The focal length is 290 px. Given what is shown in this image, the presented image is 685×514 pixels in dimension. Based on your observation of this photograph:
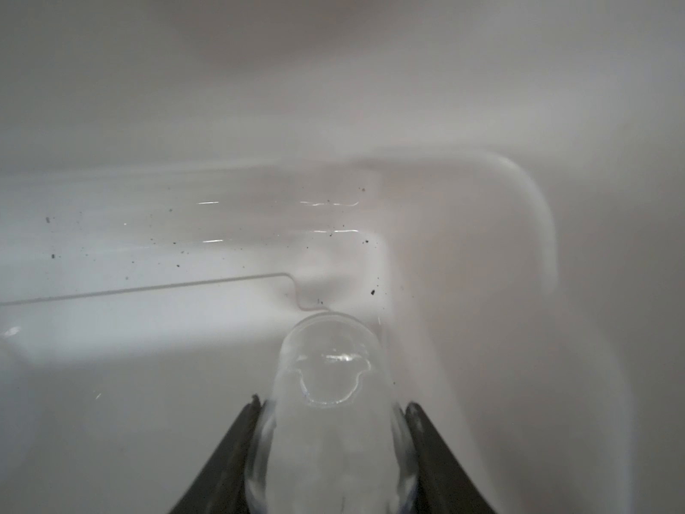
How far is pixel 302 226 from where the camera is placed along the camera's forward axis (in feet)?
0.510

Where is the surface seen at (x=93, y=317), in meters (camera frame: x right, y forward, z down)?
(-0.128, 0.144, 0.029)

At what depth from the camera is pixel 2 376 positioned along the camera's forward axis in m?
0.141

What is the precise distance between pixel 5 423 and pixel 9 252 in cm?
8.3

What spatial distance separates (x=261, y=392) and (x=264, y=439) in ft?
0.268

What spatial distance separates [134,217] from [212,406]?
0.335ft

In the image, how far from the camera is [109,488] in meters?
0.152

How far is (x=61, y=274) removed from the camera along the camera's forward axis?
140 millimetres

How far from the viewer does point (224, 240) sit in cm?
15.0

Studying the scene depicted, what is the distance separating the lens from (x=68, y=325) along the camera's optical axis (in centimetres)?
14.3

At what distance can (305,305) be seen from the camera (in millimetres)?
159

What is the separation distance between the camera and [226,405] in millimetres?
158

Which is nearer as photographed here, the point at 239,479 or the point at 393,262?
the point at 239,479

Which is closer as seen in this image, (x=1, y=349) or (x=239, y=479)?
(x=239, y=479)

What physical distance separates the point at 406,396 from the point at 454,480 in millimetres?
112

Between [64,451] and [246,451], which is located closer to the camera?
[246,451]

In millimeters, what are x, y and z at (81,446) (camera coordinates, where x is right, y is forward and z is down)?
(-139, 149, 94)
